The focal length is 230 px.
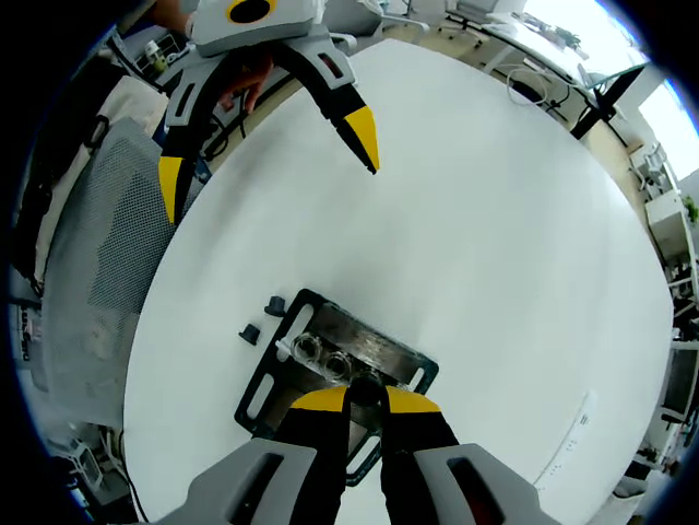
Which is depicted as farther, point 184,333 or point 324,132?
point 324,132

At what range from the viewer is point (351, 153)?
0.224m

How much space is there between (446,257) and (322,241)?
0.114 meters

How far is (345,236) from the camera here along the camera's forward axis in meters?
0.207

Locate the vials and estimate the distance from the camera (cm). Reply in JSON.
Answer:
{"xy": [317, 352], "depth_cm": 14.1}

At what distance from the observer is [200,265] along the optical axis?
0.664 feet

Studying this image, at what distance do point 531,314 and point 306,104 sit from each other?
1.222 ft

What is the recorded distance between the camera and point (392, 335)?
191 millimetres

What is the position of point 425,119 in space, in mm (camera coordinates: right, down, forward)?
(83, -199, 236)

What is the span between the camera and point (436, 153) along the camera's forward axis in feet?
0.739

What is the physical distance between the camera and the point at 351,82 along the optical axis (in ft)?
0.401

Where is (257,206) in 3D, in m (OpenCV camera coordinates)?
(-0.105, -0.073, 0.213)

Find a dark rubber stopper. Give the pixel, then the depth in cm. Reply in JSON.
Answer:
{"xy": [365, 391], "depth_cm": 12.0}

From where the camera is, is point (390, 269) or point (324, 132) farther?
point (324, 132)

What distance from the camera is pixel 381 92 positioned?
0.246 m

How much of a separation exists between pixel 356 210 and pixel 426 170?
9.0 cm

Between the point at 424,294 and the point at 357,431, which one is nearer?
the point at 357,431

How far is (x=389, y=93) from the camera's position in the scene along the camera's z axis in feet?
0.806

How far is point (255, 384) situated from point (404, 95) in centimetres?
38.8
